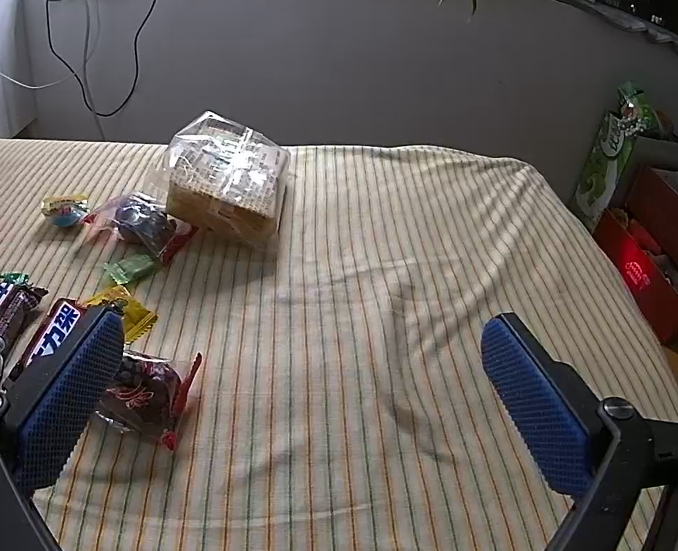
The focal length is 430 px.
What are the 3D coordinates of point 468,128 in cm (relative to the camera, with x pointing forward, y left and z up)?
(75.6, -24.8, 26.5)

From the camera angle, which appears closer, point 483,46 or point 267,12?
point 267,12

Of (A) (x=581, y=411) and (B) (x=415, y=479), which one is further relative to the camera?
(B) (x=415, y=479)

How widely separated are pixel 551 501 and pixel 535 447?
5.94 inches

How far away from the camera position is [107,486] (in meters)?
0.17

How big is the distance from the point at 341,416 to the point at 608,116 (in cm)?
84.9

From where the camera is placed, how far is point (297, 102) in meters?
0.70

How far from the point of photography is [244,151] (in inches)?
12.67

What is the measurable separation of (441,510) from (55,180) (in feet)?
1.30

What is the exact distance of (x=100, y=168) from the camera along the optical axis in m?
0.36

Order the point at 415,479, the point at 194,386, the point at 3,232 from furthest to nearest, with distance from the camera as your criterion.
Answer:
the point at 3,232
the point at 194,386
the point at 415,479

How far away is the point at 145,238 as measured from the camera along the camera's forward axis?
0.28m

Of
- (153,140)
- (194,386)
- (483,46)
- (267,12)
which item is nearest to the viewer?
(194,386)

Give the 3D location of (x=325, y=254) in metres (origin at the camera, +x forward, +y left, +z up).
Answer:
(0.313, 0.010, 0.015)

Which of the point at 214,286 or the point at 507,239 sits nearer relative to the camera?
the point at 214,286

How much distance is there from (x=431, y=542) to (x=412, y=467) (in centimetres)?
4.3

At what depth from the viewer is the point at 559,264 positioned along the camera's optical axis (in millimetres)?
322

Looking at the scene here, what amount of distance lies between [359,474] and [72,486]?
13.8cm

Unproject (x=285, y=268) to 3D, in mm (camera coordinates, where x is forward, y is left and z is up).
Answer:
(296, 36, 4)

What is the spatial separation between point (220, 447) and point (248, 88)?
63.8cm

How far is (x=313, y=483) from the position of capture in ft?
0.62

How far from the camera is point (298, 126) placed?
734 millimetres

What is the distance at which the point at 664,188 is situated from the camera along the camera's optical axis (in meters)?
0.64
